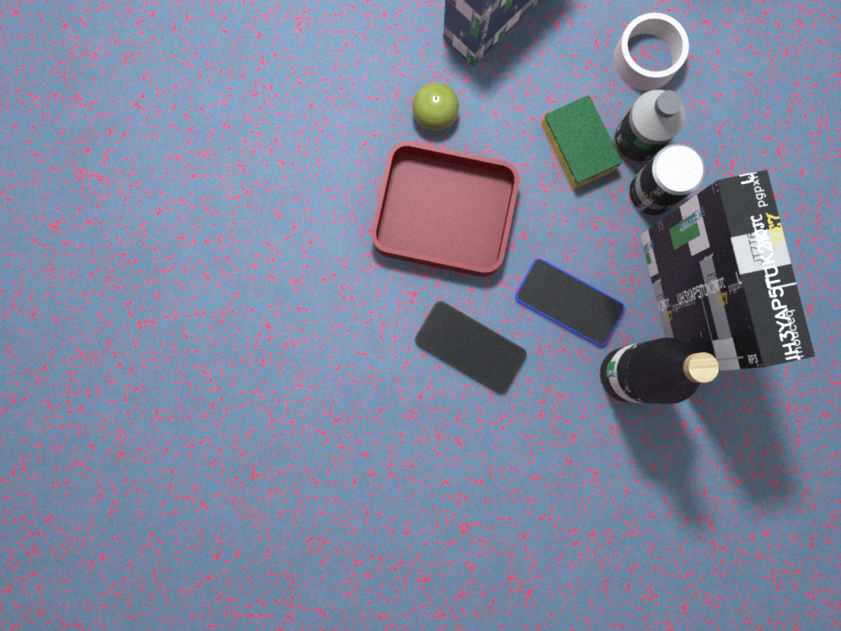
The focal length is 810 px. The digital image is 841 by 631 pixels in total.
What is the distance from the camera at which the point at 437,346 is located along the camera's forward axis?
110.2 centimetres

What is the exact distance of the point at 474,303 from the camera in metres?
1.116

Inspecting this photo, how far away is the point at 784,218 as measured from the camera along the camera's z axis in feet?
3.695

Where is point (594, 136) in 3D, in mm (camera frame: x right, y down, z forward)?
(237, -244, 1100)

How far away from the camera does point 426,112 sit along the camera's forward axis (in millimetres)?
1086

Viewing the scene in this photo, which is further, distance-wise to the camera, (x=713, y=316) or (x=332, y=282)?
(x=332, y=282)

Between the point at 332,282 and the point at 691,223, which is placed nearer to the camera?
the point at 691,223

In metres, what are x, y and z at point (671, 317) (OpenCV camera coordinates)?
(0.332, 0.003, 1.065)

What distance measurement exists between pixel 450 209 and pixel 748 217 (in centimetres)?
42.1

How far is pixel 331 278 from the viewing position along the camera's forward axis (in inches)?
44.08

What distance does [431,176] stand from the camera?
1.130 metres

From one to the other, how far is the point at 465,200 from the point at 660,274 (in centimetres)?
28.3

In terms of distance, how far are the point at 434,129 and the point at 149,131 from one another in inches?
15.96

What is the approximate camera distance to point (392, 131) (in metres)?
1.139

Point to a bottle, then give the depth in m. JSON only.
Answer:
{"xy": [656, 371], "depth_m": 0.887}

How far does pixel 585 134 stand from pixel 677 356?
0.376 meters

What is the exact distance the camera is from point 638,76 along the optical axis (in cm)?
110.8
